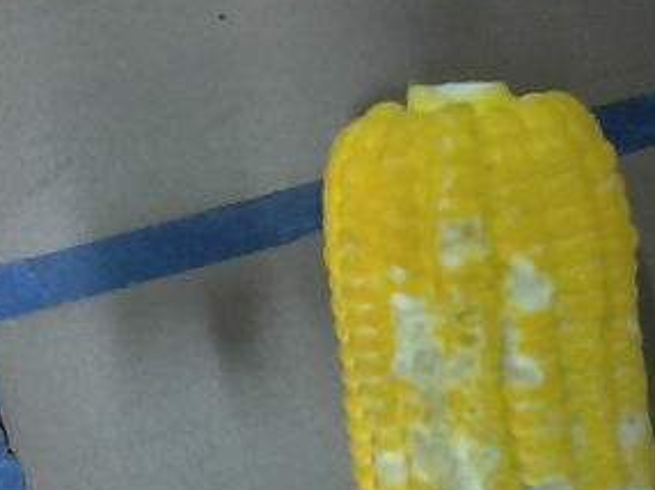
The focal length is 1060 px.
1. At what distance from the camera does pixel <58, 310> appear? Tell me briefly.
Maybe 20.5 centimeters.
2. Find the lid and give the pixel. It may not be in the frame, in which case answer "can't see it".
can't see it
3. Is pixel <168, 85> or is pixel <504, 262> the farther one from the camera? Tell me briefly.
Probably pixel <168, 85>.
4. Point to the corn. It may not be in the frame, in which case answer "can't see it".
<488, 383>
